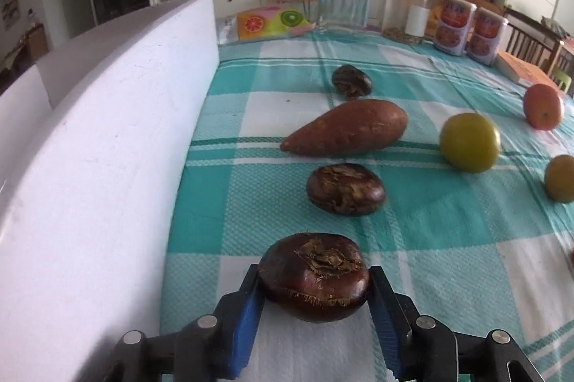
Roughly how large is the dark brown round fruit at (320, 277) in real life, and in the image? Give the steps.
Actual span ≈ 4.4 cm
Opposite edges: (260, 277), (368, 277)
Span in pixels = 368 − 260 = 108 px
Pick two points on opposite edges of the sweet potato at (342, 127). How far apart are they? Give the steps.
Actual span ≈ 3.4 cm
Opposite edges: (339, 105), (347, 155)
Span in pixels = √((347 − 339)² + (155 − 105)²) = 51 px
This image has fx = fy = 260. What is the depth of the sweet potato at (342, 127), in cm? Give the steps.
Distance from the camera = focal length × actual span ÷ span in pixels = 260 × 3.4 ÷ 51 = 17.3 cm
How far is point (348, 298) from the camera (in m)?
0.10
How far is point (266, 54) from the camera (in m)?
0.30
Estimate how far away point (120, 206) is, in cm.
8.6
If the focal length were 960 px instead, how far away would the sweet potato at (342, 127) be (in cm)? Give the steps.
Distance from the camera = focal length × actual span ÷ span in pixels = 960 × 3.4 ÷ 51 = 64.0 cm
